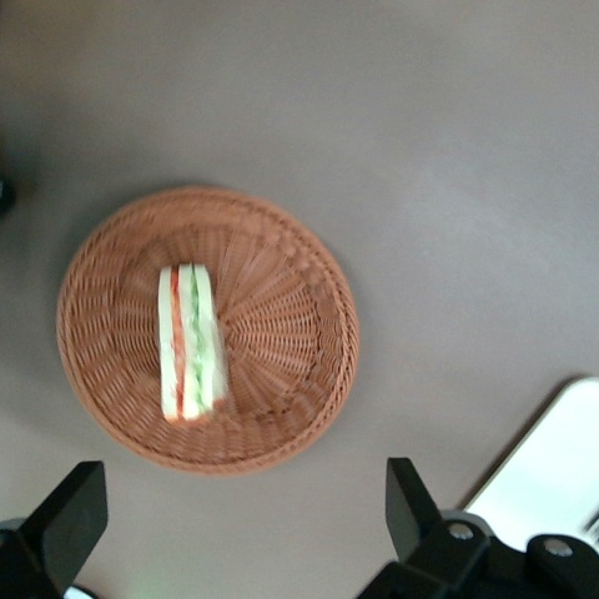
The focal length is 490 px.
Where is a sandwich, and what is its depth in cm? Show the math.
Pixel: (190, 341)
Opposite edges: (190, 264), (194, 419)
Size in pixels = √((194 − 190)² + (419 − 264)²) = 155 px
True size ≈ 14.9 cm
Distance from the camera = focal length × true size / size in pixels = 490 × 14.9 / 155 = 47.1 cm
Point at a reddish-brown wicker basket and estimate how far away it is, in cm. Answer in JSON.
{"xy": [281, 374], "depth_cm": 52.4}
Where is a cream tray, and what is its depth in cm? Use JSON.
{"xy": [567, 463], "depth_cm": 56.6}
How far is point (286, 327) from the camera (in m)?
0.51
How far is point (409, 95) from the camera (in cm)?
46.3
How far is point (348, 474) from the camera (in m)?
0.57
